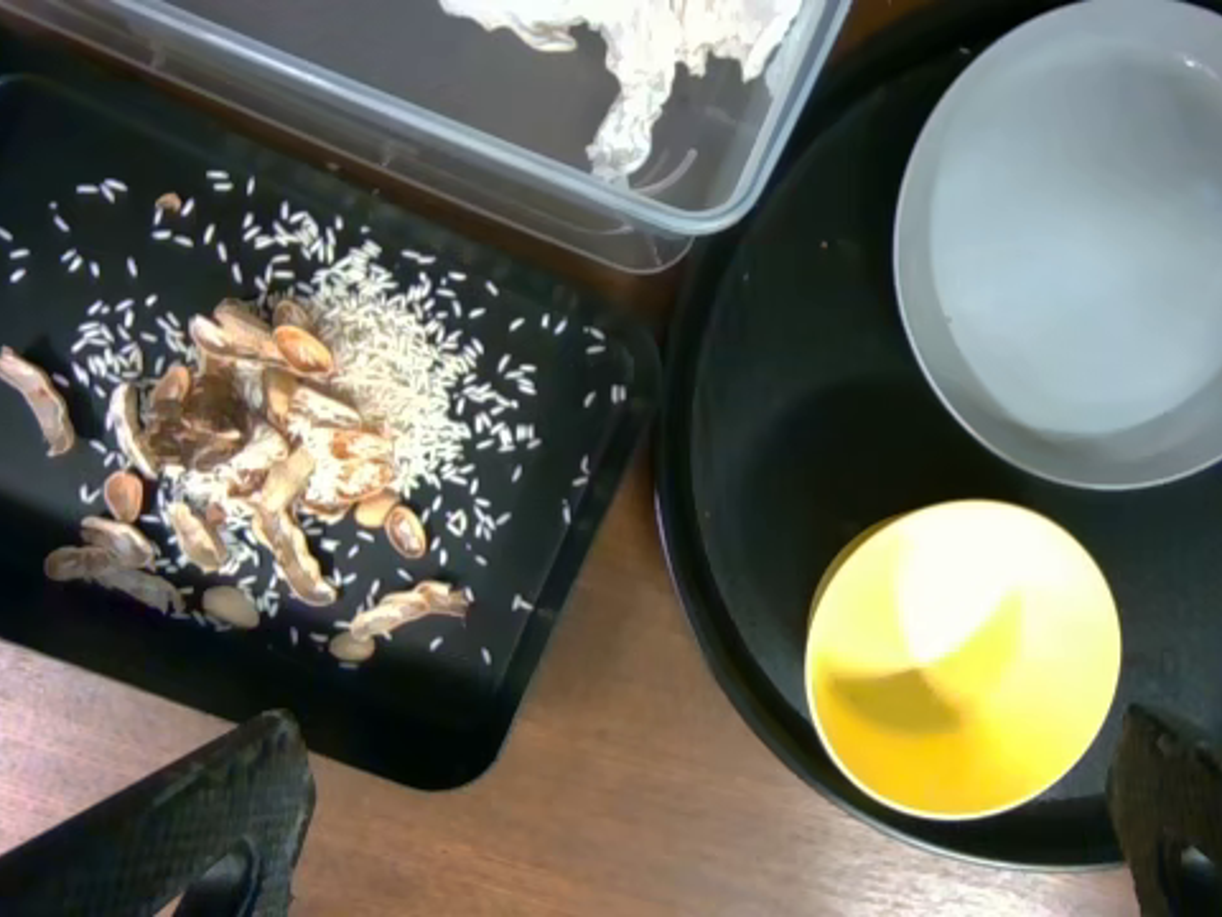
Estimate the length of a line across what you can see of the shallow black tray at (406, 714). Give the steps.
Real span: about 19.4 cm
Edges: (89, 668), (296, 164)
Span in pixels = sqrt((296 - 89)^2 + (668 - 164)^2) = 545 px
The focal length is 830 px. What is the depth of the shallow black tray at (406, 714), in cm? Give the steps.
Depth = focal length * real span / span in pixels = 830 * 19.4 / 545 = 29.5 cm
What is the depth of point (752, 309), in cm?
32.7
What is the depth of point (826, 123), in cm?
31.9
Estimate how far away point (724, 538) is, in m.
0.336
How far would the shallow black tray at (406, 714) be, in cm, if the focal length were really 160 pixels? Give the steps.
Depth = focal length * real span / span in pixels = 160 * 19.4 / 545 = 5.7 cm
